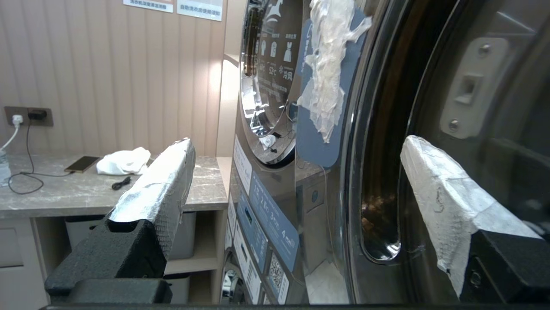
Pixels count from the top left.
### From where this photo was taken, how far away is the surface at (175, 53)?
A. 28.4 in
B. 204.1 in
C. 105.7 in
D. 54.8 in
D

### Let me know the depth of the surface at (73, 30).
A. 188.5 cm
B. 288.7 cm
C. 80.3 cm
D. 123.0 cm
D

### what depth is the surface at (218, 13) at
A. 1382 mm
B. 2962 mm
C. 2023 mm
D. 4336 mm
A

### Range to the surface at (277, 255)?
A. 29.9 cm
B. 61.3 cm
B

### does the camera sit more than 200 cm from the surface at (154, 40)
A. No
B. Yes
A

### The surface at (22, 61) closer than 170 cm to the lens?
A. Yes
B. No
A

